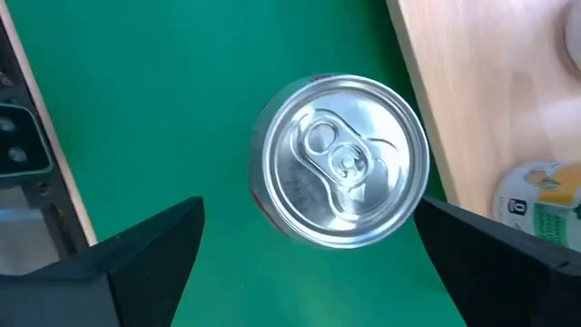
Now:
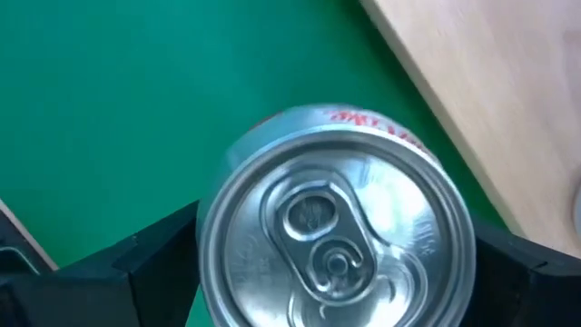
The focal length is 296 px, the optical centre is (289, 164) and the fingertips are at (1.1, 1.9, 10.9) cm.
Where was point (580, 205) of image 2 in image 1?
[499, 189]
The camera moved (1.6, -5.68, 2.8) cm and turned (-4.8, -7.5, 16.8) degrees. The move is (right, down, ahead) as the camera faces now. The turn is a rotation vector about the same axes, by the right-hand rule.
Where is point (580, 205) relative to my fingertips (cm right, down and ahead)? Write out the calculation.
Same point in image 1: (499, 189)
Lens distortion: small
Corrected for the turn = (499, 189) rotated by (4.8, 7.5, -16.8) degrees = (559, 91)
Shift in y = 91 - 205 = -114 px
Pixels from centre = 91 - 164 = -73 px
Depth = (focal length * move down - pixels from centre * move ahead) / shift = (296 * (-5.68) - (-73) * 2.8) / (-114) = (-1681.28 - (-204.4)) / (-114) = -1476.88 / (-114) = 13.0 cm
Right of the camera: about 12.9 cm
Down from the camera: about 1.9 cm
Offset = (right, down, depth) - fingertips = (12.9, 1.9, 13.0) - (1.1, 1.9, 10.9) = (11.8, 0.0, 2.1) cm
Between the fingers? no
